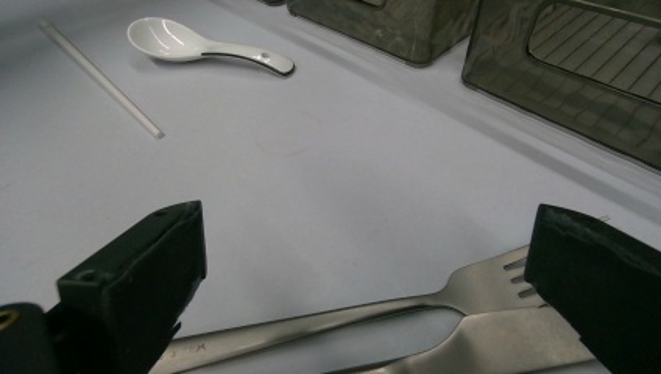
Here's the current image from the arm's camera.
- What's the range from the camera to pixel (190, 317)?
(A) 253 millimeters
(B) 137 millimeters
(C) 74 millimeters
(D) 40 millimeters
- (B) 137 millimeters
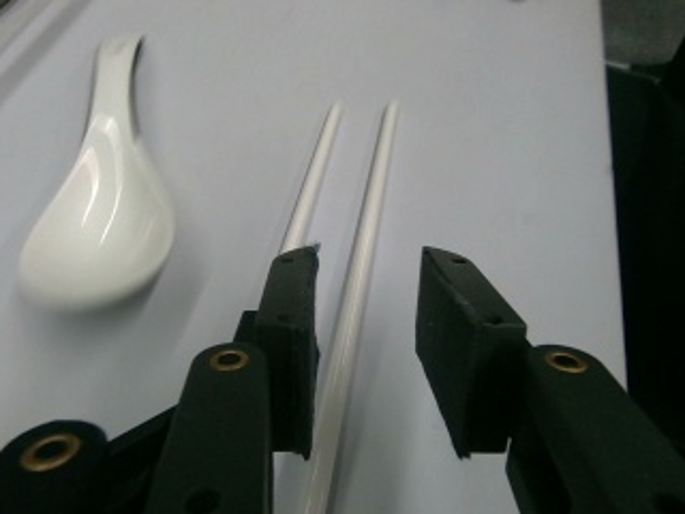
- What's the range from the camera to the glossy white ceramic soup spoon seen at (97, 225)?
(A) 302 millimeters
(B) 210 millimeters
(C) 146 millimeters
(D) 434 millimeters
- (C) 146 millimeters
